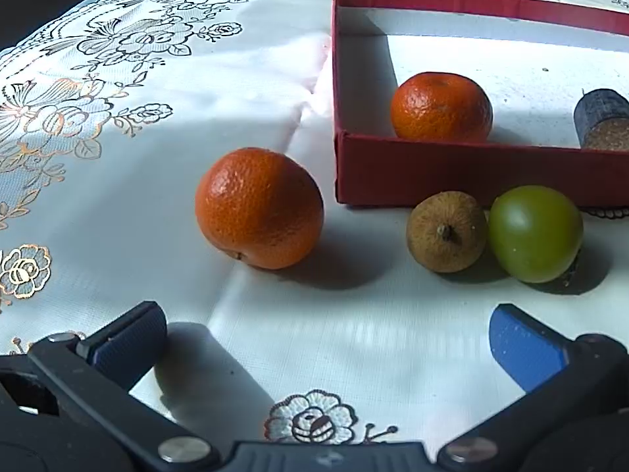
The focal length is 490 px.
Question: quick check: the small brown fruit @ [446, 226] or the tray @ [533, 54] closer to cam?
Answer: The small brown fruit

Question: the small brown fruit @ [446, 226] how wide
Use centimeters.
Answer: About 2.8 centimeters

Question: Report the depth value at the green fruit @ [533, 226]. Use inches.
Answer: About 6.0 inches

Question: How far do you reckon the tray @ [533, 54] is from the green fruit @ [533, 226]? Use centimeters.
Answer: About 20.8 centimeters

